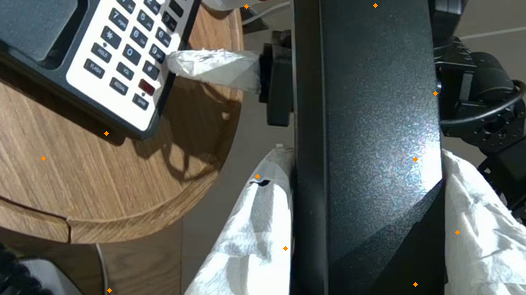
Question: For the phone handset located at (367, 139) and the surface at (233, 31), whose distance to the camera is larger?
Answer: The surface at (233, 31).

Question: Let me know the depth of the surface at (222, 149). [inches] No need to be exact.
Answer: 20in.

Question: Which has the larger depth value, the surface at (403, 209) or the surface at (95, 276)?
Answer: The surface at (95, 276).

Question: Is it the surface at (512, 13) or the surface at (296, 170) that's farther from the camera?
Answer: The surface at (512, 13).

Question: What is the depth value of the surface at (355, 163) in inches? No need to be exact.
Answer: 4in.

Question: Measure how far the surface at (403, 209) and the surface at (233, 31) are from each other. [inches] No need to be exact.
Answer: 19in.

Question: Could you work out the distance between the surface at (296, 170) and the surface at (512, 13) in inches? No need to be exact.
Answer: 40in.

